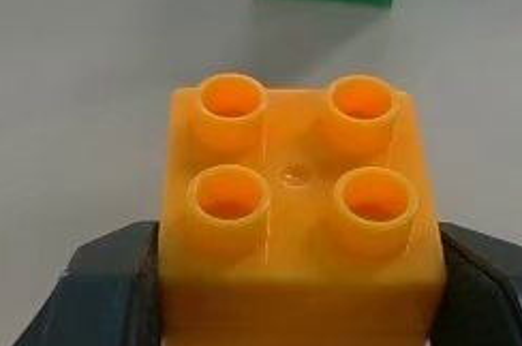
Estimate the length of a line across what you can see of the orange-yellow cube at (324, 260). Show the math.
Real span ≈ 3.0 cm
Edges: (161, 260), (443, 260)
Apparent span = 443 - 161 = 282 px
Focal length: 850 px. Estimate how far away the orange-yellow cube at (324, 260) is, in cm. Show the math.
Depth = focal length × real span / apparent span = 850 × 3.0 / 282 = 9.0 cm
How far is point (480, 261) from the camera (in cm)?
8.4
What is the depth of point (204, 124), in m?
0.10
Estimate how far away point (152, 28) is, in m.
0.19
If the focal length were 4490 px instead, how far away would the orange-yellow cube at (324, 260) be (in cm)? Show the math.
Depth = focal length × real span / apparent span = 4490 × 3.0 / 282 = 47.8 cm
